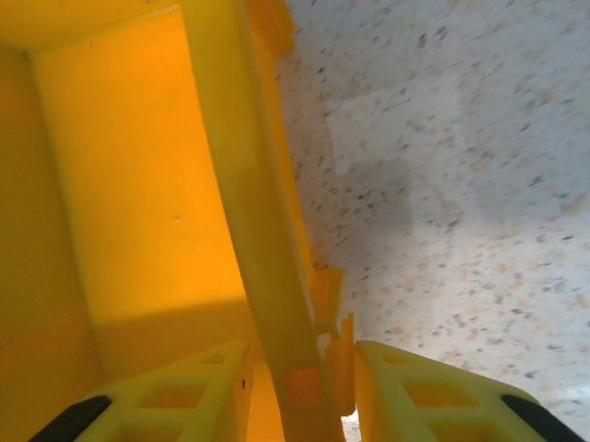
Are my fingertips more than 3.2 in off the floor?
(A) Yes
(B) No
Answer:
(B) No
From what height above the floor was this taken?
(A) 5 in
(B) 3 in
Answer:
(A) 5 in
